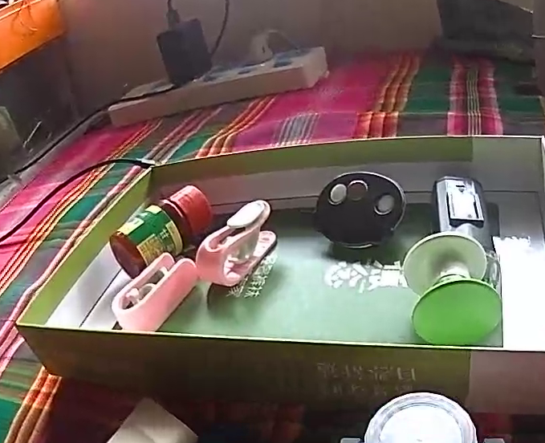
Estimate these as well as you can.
Depth estimate for the surface at (139,417), please. Answer in millimeters.
Answer:
171 mm
Which is nearer in depth, the surface at (290,286) or the surface at (473,50)?
Answer:
The surface at (290,286)
The surface at (442,368) vs the surface at (176,327): is the first one farther from the camera? Answer yes or no.
Answer:
No
Has the surface at (310,62) got more than 230 mm of space between it and the camera? Answer yes or no.
Answer:
Yes
Tell me how far into the scene the surface at (170,229) sits, measured from the camera. Answer in millimeters.
Answer:
267 mm
